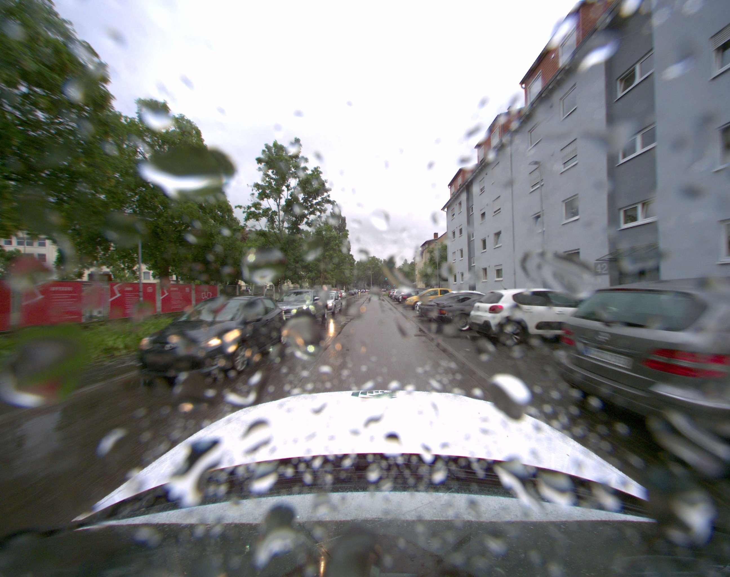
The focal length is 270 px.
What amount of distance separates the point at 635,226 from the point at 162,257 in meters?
25.0

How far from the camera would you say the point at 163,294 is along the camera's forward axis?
13.5 metres

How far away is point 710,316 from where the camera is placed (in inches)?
130

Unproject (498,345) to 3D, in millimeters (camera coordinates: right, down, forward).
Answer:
(3329, 1490, 7056)

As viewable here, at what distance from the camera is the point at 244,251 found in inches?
758

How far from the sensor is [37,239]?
7228 millimetres

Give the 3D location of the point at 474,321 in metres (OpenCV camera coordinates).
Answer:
(3.04, 0.99, 7.90)

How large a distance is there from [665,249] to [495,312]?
7754mm

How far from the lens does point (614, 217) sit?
11852 mm

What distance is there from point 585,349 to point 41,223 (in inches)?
500

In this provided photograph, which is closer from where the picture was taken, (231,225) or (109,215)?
(109,215)

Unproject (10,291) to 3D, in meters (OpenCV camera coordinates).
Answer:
(-10.31, 0.14, 7.83)

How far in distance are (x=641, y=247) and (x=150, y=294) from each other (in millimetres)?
20932

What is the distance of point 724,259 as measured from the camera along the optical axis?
8051 millimetres

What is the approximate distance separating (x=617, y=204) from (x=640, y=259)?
2.57m

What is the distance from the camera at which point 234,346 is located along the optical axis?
196 inches

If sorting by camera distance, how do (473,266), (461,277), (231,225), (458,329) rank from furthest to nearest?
(461,277), (473,266), (231,225), (458,329)

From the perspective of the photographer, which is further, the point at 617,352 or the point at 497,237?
the point at 497,237

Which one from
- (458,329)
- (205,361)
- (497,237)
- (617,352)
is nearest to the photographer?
(617,352)

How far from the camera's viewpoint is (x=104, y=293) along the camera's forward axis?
10561 mm

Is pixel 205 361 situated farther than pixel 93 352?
No

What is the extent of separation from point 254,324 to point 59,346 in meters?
4.41

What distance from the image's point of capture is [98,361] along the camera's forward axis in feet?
20.8
